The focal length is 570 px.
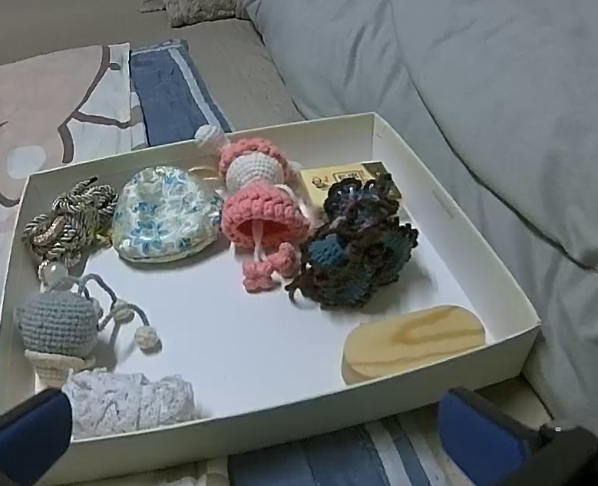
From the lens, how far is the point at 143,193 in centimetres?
44.6

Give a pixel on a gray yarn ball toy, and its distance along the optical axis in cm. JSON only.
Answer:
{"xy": [58, 322], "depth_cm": 32.1}

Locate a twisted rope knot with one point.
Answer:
[68, 222]

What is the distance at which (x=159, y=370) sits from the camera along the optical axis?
0.352 metres

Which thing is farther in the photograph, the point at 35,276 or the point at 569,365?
the point at 35,276

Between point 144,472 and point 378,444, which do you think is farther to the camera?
point 378,444

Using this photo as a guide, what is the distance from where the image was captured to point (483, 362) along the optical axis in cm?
31.2

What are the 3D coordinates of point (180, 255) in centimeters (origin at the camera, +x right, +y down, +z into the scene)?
(-8.8, 0.9, 41.9)

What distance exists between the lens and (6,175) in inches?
20.78

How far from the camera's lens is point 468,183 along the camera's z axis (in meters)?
0.414

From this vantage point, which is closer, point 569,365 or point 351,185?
point 569,365

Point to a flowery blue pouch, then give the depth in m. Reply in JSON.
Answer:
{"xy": [164, 218], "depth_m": 0.429}

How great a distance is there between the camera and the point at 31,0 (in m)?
0.979

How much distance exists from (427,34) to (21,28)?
0.748m

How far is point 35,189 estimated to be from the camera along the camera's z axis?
1.474 ft

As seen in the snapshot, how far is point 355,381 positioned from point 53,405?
24.7cm

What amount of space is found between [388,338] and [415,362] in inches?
0.95

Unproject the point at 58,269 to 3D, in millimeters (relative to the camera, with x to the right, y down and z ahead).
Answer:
(-181, 20, 404)

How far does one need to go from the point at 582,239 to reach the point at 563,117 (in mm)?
95

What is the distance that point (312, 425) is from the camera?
0.994 ft

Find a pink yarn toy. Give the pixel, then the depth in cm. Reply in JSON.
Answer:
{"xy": [264, 210], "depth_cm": 40.6}

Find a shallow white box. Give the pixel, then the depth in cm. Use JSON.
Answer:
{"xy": [448, 210], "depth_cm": 41.0}
